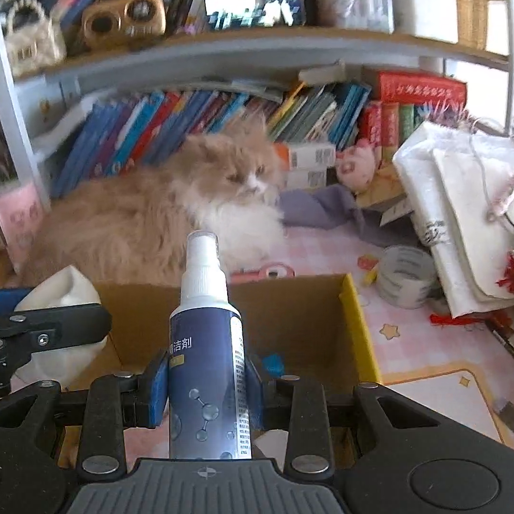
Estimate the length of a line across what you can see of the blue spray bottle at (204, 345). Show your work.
Real size ≈ 2.6 cm
Edge pixels: (169, 346), (242, 344)
Size in the image = sqrt((242 - 169)^2 + (346 - 344)^2) = 73 px
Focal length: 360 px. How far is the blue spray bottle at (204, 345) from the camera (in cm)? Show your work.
Depth = focal length * real size / size in the image = 360 * 2.6 / 73 = 12.8 cm
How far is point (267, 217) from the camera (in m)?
0.512
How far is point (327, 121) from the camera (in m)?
0.578
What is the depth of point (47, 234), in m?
0.439
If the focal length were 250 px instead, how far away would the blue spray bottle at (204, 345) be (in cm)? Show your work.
Depth = focal length * real size / size in the image = 250 * 2.6 / 73 = 8.9 cm
